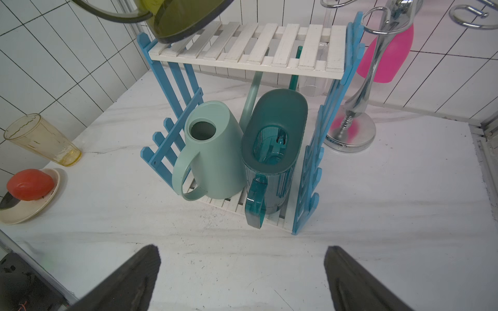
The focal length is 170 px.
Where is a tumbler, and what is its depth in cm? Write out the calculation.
Position in the image: (43, 140)
Endpoints: (37, 154), (52, 125)
Span in the image = sqrt((52 - 37)^2 + (154 - 125)^2) = 33 px
Physical span ≈ 8.3 cm
Distance = focal length * physical span / span in the image = 170 * 8.3 / 33 = 42.8 cm
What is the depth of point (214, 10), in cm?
20.0
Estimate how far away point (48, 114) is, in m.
0.557
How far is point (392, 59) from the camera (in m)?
0.376
